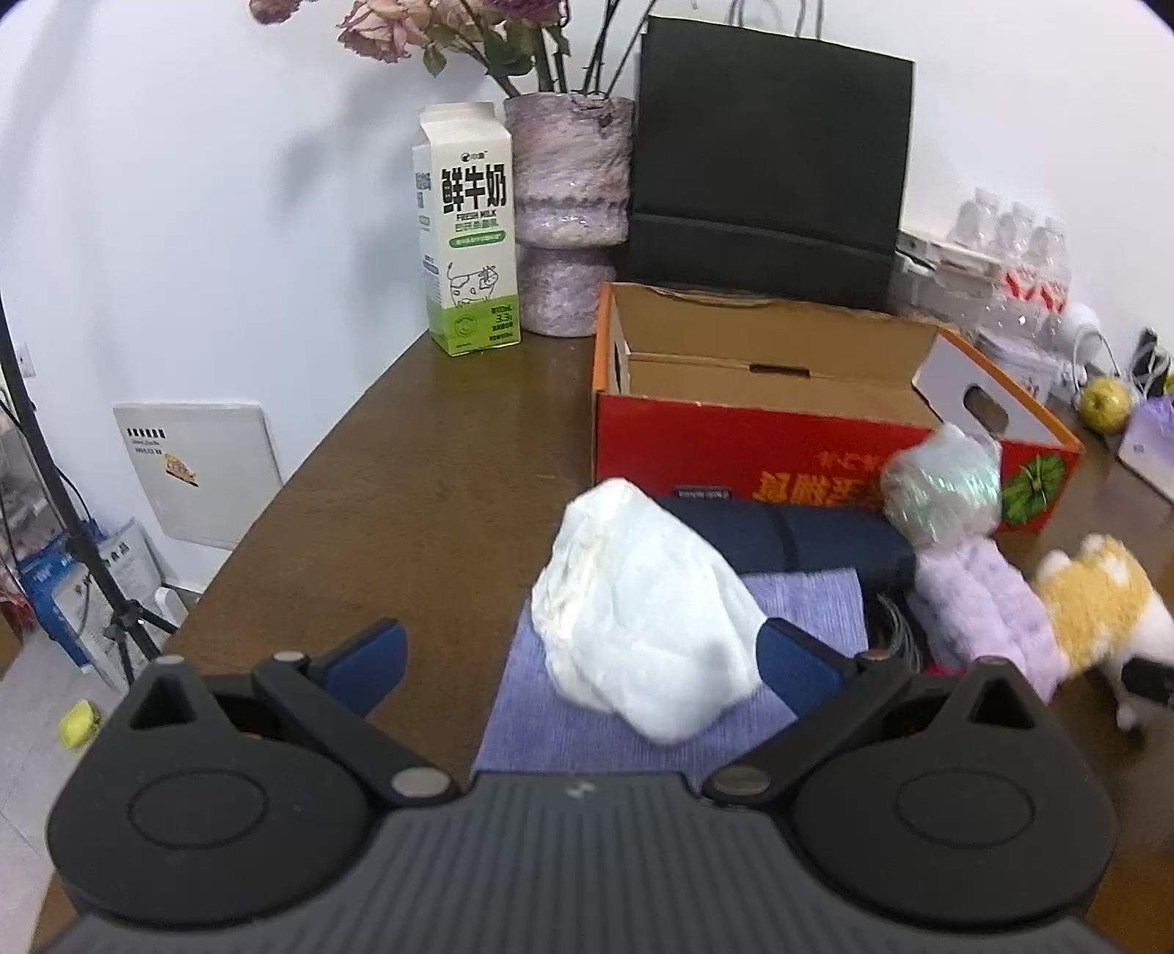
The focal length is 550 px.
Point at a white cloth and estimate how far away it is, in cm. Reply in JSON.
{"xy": [646, 624], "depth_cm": 19.7}
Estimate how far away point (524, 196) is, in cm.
43.9
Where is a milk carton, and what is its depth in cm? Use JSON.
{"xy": [462, 160], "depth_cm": 38.8}
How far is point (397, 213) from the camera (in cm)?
56.9
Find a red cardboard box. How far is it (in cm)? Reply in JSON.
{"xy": [703, 428], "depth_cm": 26.1}
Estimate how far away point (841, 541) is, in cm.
22.6
